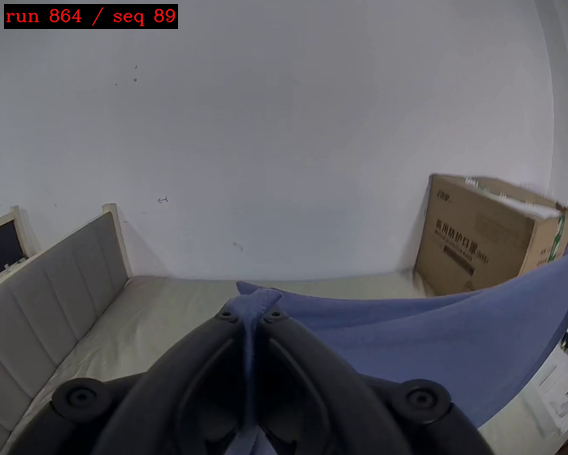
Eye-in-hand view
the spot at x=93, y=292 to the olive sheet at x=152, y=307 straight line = 0.259 m.
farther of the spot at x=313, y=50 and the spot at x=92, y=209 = The spot at x=92, y=209.
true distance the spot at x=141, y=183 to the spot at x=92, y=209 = 0.353 m.
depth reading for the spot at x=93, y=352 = 0.608 m.
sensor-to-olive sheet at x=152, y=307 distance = 0.893 m.
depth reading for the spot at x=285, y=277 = 1.169 m.
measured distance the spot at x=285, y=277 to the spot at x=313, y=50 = 1.026 m.
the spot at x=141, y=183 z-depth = 0.948 m.
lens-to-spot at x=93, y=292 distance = 0.765 m.
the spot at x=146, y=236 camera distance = 1.047 m.
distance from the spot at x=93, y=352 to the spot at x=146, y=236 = 0.606 m.
